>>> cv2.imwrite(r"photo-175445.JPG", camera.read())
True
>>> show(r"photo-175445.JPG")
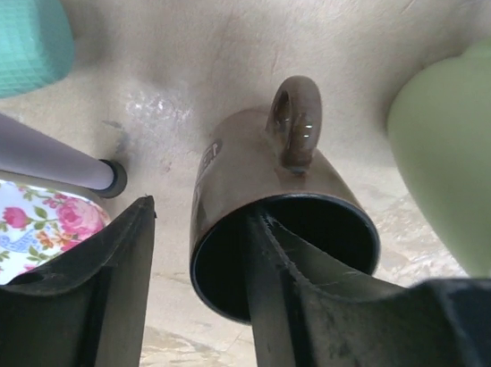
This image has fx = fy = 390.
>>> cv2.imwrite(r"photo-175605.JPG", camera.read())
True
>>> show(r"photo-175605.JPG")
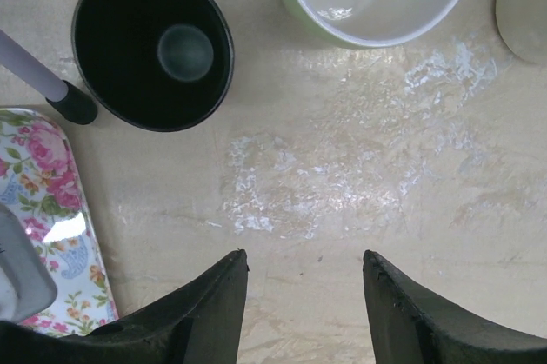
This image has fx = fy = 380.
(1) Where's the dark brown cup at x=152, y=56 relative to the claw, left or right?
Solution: left
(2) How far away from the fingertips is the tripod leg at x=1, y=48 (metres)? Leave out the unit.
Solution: 0.177
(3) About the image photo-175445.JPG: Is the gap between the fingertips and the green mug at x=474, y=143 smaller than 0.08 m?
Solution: No
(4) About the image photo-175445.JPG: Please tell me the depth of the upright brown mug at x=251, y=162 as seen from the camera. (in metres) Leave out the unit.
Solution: 0.132
